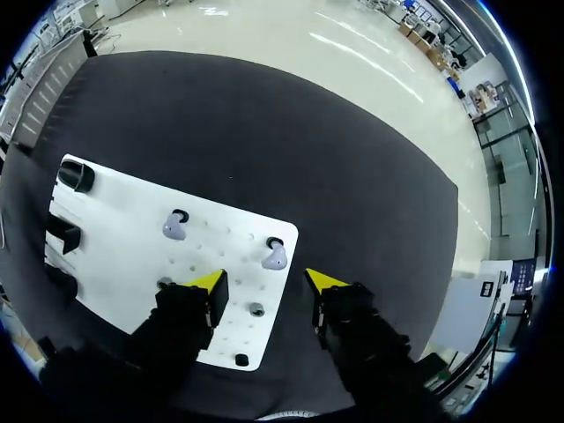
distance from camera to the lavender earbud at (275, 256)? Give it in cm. 12.2 cm
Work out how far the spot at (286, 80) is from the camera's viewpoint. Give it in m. 0.192 m
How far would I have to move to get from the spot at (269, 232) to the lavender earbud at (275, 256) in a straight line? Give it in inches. 1.4 in
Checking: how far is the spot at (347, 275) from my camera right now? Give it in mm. 173 mm
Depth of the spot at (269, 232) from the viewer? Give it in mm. 156 mm
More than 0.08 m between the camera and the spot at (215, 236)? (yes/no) yes
